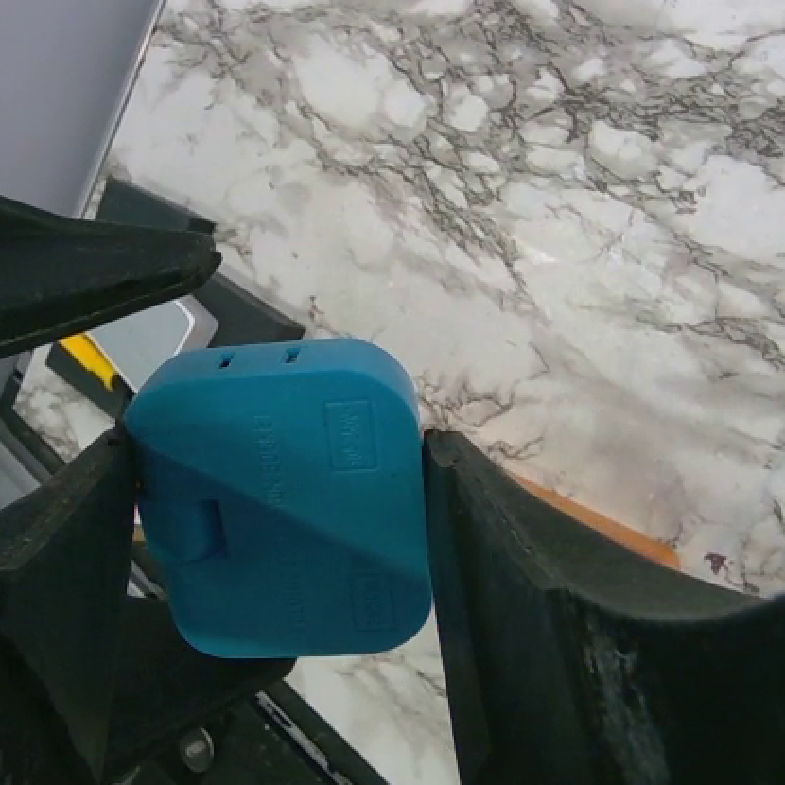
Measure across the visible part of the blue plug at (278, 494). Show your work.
True size: about 6.5 cm
Opposite edges: (268, 343), (289, 658)
Size in pixels = sqrt((289 - 268)^2 + (658 - 343)^2) = 316 px
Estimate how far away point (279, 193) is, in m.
0.501
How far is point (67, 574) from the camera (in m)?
0.092
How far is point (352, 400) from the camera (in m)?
0.129
